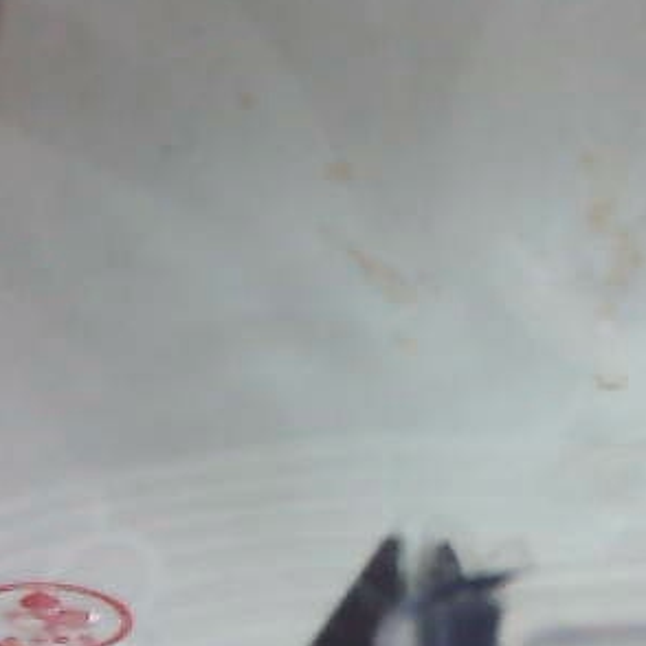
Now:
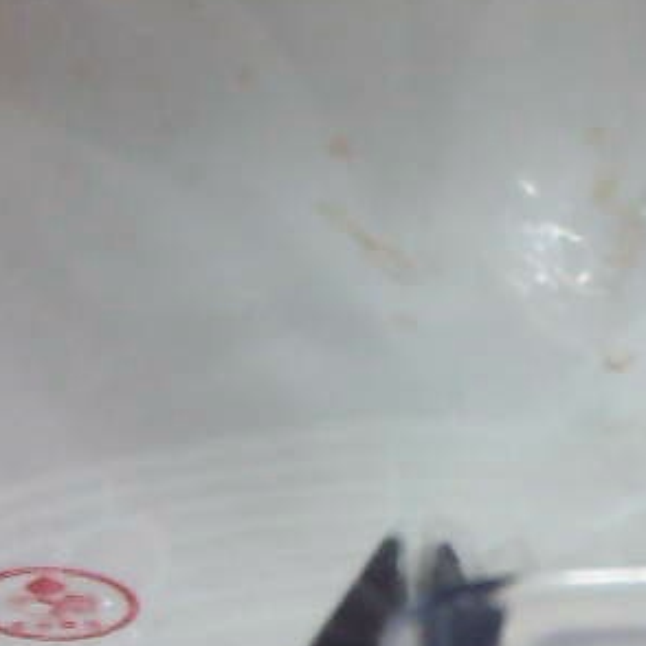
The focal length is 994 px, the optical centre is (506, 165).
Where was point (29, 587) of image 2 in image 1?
[23, 602]
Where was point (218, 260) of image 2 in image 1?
[216, 279]
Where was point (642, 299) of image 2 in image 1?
[635, 319]
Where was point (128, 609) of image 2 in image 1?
[121, 624]
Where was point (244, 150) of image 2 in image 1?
[244, 172]
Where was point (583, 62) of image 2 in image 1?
[579, 90]
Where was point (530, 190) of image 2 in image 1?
[524, 211]
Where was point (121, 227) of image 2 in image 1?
[121, 246]
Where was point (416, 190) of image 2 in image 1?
[413, 211]
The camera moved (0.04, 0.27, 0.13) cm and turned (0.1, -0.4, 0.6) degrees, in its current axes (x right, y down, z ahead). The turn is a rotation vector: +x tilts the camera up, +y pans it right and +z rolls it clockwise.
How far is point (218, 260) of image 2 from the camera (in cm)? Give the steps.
In image 1: (216, 279)
Lens distortion: small
Corrected for the turn = (216, 279) rotated by (-0.1, 0.4, -0.6) degrees = (225, 284)
Disparity in y = 284 - 260 = 24 px
Pixels from centre = 284 - 165 = 119 px
Depth = (focal length * move down - pixels from centre * move ahead) / disparity = (994 * 0.27 - 119 * 0.13) / 24 = (268.38 - 15.47) / 24 = 252.91 / 24 = 10.5 cm
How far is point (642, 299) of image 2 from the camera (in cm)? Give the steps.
In image 1: (635, 319)
Lens distortion: small
Corrected for the turn = (635, 319) rotated by (-0.1, 0.4, -0.6) degrees = (644, 320)
Disparity in y = 320 - 299 = 21 px
Pixels from centre = 320 - 165 = 155 px
Depth = (focal length * move down - pixels from centre * move ahead) / disparity = (994 * 0.27 - 155 * 0.13) / 21 = (268.38 - 20.15) / 21 = 248.23 / 21 = 11.8 cm
